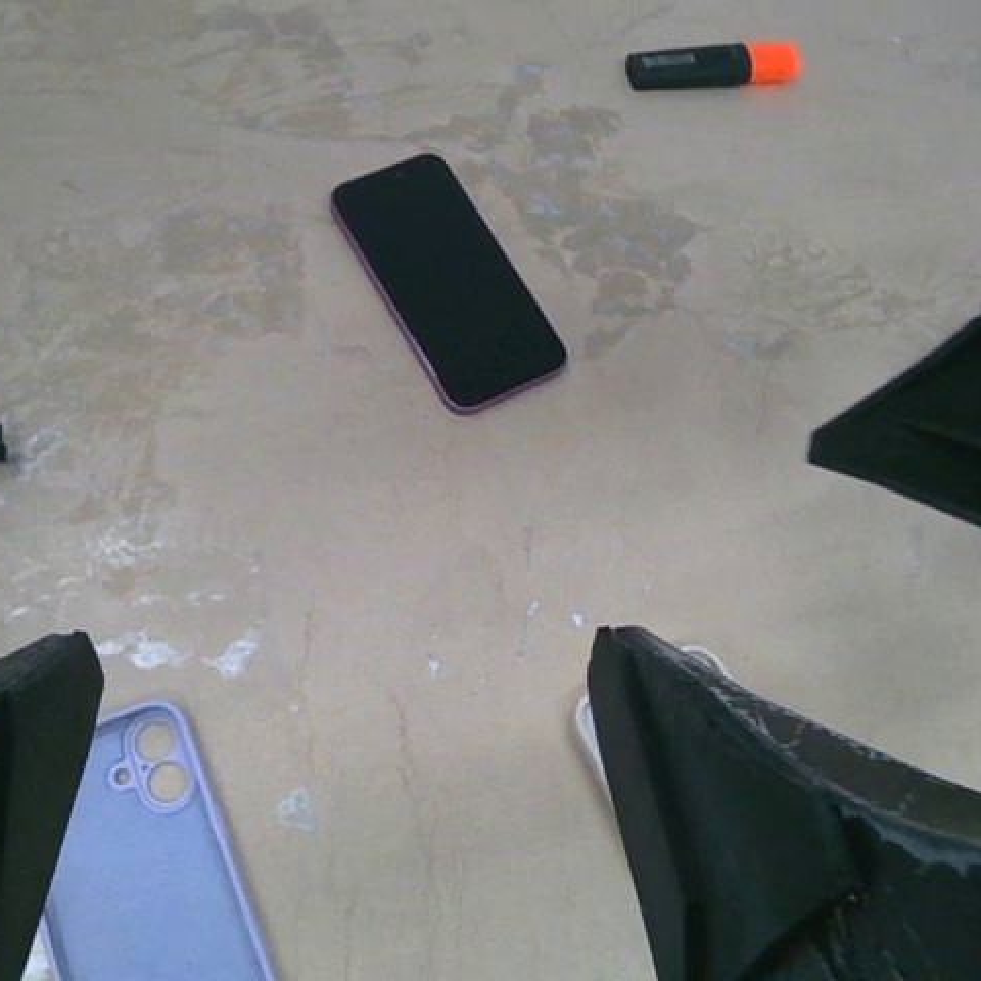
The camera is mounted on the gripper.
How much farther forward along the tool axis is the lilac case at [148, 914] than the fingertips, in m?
Still 0.029 m.

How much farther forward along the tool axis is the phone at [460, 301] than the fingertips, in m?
Still 0.300 m.

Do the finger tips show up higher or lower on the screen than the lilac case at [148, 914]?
The finger tips are higher in the 2D image.

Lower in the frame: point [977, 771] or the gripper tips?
In the frame, point [977, 771] appears lower than the gripper tips.

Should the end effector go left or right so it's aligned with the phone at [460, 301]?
My answer: right.

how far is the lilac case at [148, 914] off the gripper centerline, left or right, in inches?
Something like 3.5 in to the left.

